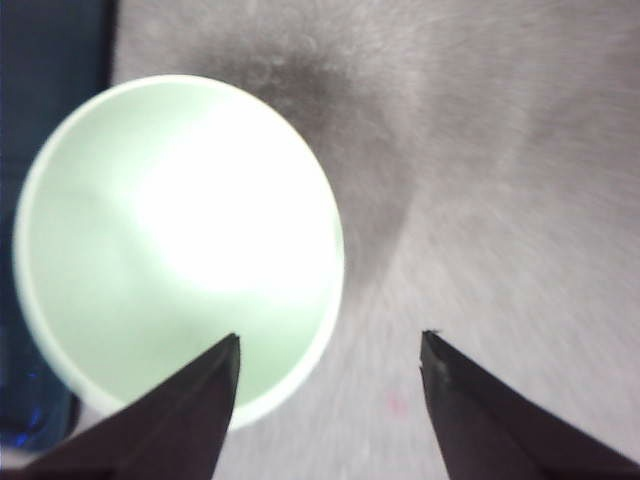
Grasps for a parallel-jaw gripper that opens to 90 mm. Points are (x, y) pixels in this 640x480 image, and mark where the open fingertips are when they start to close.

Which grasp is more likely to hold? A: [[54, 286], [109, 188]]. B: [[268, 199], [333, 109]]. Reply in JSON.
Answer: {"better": "B", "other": "slips"}

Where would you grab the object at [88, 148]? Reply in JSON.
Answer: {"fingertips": [[105, 89], [187, 190]]}

